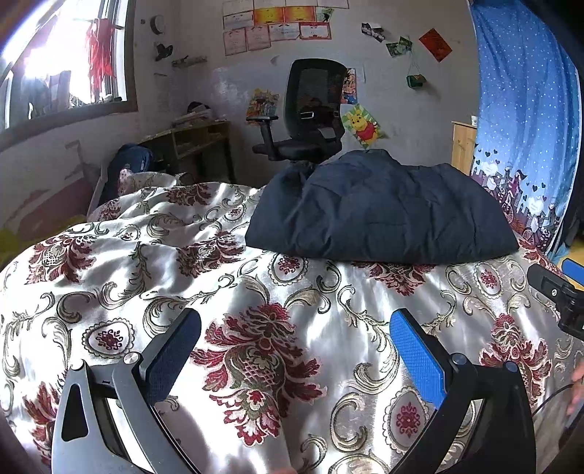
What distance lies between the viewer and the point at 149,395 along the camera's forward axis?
5.0cm

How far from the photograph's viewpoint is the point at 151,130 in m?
1.125

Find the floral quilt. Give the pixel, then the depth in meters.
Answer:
(256,328), 0.247 meters

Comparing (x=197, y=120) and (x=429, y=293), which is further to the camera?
(x=197, y=120)

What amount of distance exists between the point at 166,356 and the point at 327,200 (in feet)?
1.072

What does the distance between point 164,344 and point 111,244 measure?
343 millimetres

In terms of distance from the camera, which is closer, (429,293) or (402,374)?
(402,374)

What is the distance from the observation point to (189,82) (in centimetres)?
146.0

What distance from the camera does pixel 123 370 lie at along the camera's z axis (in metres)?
0.052

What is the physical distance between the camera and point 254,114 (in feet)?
5.545

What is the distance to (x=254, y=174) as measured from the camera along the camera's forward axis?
1.998 meters

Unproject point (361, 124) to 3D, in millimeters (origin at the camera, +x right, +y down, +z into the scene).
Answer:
(618, -1075, 1737)

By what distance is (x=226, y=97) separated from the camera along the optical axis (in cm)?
158.7

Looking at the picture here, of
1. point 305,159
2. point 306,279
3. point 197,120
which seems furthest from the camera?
point 197,120

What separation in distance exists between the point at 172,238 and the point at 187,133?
2.957 ft

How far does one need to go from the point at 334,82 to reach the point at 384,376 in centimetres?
132.0

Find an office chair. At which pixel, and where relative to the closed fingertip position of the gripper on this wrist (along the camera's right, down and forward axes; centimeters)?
(310, 117), offset (9.6, -70.1, 90.3)

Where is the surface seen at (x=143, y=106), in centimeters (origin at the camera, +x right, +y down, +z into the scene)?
(-95.0, -88.3, 98.5)

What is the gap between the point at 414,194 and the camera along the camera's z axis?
0.331 metres
